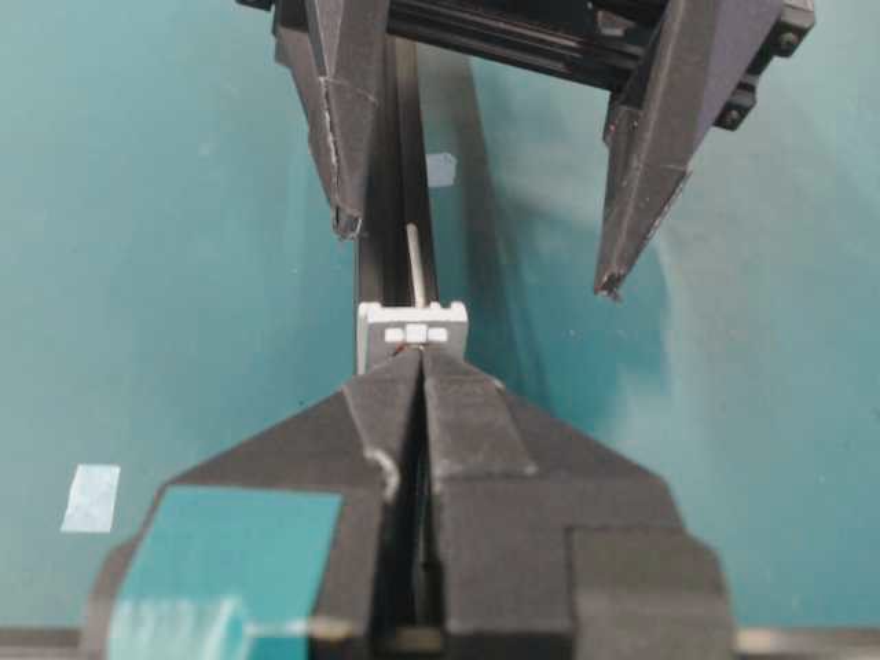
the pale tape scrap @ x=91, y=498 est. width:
1 cm
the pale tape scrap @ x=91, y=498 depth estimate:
21 cm
